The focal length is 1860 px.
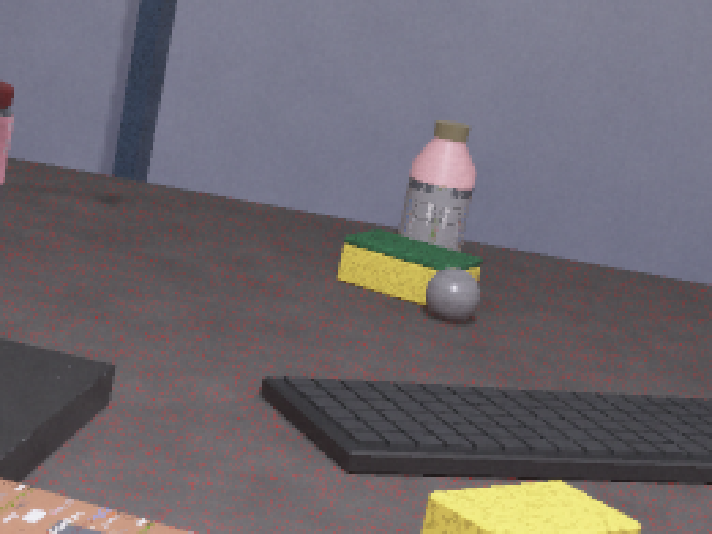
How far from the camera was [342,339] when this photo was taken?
1.323 m

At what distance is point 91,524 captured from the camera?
0.825 metres

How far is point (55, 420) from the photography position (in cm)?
96.9

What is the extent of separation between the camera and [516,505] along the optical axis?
0.919 meters

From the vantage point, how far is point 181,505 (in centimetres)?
94.2

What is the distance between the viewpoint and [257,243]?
1.577 meters

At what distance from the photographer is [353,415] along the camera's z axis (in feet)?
3.577

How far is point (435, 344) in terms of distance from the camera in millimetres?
1358

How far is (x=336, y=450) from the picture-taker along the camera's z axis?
1049 mm
